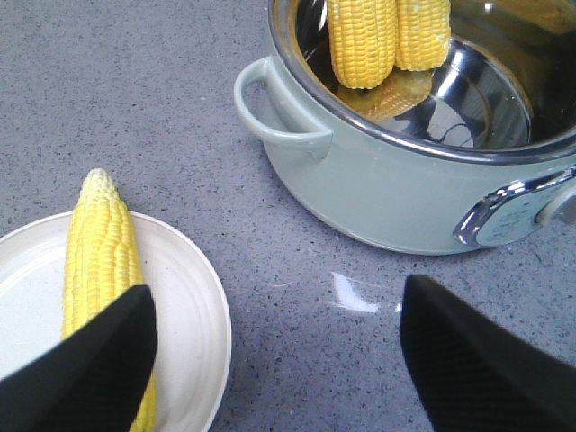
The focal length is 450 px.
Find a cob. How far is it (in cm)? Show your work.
Location: (361, 24)
Endpoints: (330, 44), (394, 44)
Apparent size = 394 - 330 = 64 px
Physical size ≈ 4.9 cm
Distance = focal length * physical size / apparent size = 450 * 4.9 / 64 = 34.5 cm
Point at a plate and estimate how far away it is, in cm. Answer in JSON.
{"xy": [194, 328], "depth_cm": 30.3}
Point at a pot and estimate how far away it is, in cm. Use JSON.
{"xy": [471, 170], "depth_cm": 24.0}
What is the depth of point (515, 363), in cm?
7.6
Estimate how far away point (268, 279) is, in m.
0.335
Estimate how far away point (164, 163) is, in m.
0.385
